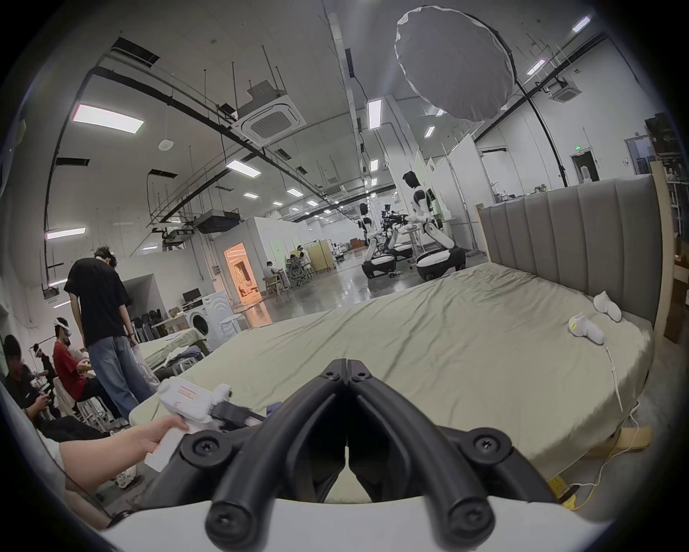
Input: Estimate how far from the lens point (441, 317) is. (in meters) Use a full sentence.
Output: The z-distance from the camera to point (441, 317) is 0.72 m.
Input: How much distance lies between point (455, 164) and point (299, 189), point to point? (in meters) Use a full sentence.
Output: Measured point to point, point (455, 164) and point (299, 189) are 6.91 m apart.
Input: Give the depth of point (426, 104) relative to the camera. (in meters) Use a full sentence.
Output: The picture puts point (426, 104) at a depth of 5.58 m.
